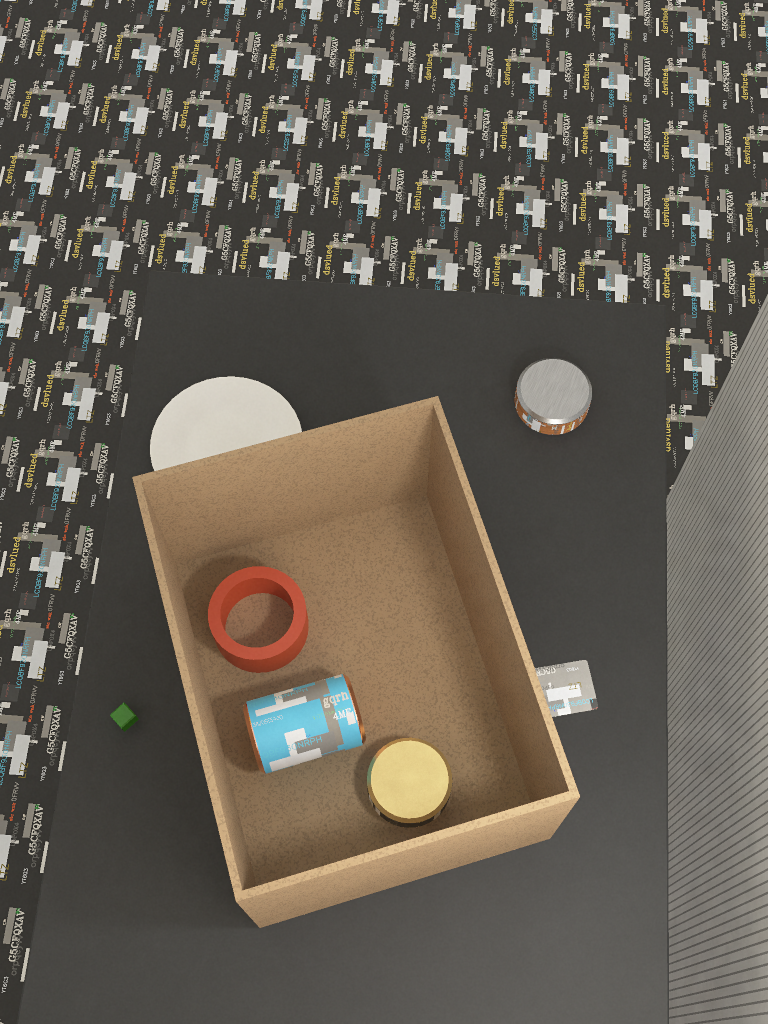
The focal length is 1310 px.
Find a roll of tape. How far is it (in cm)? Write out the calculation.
Position in the image: (247, 587)
Opposite edges: (239, 570), (279, 668)
Size in the image = √((279 − 239)² + (668 − 570)²) = 106 px
Physical size ≈ 11.0 cm
Distance = focal length × physical size ÷ size in the image = 1310 × 11.0 ÷ 106 = 135.9 cm
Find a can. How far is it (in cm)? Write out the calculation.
Position in the image: (553, 396)
Opposite edges: (515, 396), (591, 396)
Size in the image = 591 − 515 = 76 px
Physical size ≈ 8.5 cm
Distance = focal length × physical size ÷ size in the image = 1310 × 8.5 ÷ 76 = 146.5 cm
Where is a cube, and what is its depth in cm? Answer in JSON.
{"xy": [124, 717], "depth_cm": 133.7}
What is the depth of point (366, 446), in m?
1.293
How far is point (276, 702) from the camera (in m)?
1.290
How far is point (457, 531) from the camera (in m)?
1.312
